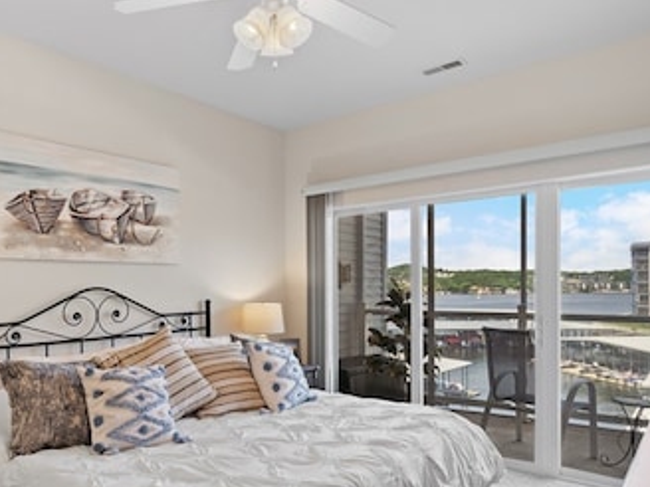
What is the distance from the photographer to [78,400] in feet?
6.81

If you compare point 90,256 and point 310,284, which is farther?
point 310,284

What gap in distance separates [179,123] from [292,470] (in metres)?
2.77

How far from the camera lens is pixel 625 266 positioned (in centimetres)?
367

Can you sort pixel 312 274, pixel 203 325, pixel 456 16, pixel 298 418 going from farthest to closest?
pixel 312 274
pixel 203 325
pixel 456 16
pixel 298 418

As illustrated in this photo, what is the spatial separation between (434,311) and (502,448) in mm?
1084

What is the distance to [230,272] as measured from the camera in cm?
415

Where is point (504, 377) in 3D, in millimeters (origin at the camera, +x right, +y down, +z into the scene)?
(1243, 978, 3976)

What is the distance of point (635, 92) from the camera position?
138 inches

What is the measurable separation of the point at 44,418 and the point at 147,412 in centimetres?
41

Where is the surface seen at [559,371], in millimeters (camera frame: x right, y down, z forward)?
(1524, 874, 3766)

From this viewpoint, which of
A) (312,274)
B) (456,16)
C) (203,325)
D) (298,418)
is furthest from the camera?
(312,274)

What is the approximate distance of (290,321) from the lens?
4.69m

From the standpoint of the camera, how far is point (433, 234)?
4267mm

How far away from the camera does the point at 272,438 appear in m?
2.21

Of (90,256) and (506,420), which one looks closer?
(90,256)

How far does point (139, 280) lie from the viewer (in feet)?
11.2

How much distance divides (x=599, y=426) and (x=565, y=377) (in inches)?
14.3

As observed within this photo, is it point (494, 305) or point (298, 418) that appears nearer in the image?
point (298, 418)

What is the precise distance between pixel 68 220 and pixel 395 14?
7.02ft

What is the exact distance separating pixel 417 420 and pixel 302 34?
69.5 inches

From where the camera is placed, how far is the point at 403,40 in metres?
3.30

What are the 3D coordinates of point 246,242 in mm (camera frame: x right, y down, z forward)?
(-671, 5, 4348)
